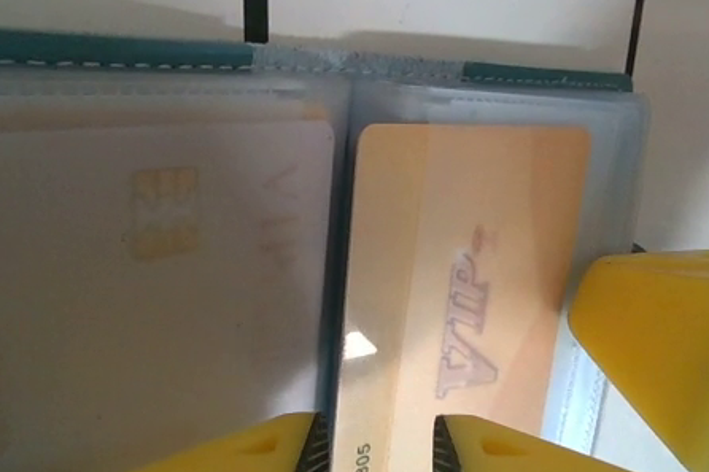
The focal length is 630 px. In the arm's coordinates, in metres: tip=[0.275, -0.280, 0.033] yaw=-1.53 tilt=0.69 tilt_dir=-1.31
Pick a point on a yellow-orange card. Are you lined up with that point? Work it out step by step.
Yellow-orange card: at (463, 288)
Going straight down, the gripper lands at: (341, 409)
Offset right in the image ≈ 0.027 m
Offset up in the image ≈ 0.014 m
Image right, in the arm's axes = (cos(yaw), sin(yaw)) = (cos(-1.53), sin(-1.53)) = (0.041, -0.999)
Image up, in the arm's axes = (-sin(yaw), cos(yaw)) = (0.999, 0.041)
Move = offset right × image right + offset up × image up = 0.027 × (0.041, -0.999) + 0.014 × (0.999, 0.041) = (0.015, -0.026) m
Target = tip + move = (0.275, -0.280) + (0.015, -0.026) = (0.290, -0.306) m
Length of the move = √(0.015² + (-0.026)²) = 0.030 m
Lined up (within 0.02 m)? 0.030 ≥ 0.02, so no
